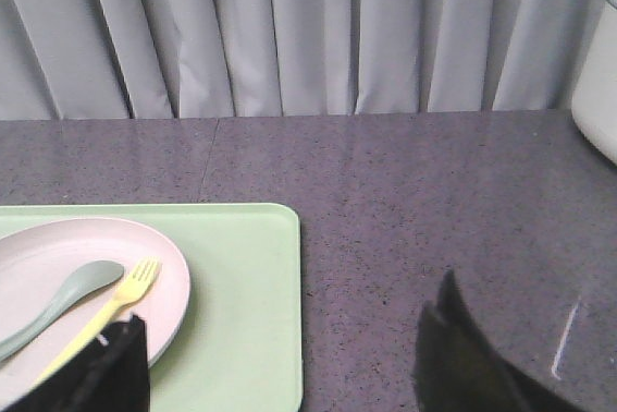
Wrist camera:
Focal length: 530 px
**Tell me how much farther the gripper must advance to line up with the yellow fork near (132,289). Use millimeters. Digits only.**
323

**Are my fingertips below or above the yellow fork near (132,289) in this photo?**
below

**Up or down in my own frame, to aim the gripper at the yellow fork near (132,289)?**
down

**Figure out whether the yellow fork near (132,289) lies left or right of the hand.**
left

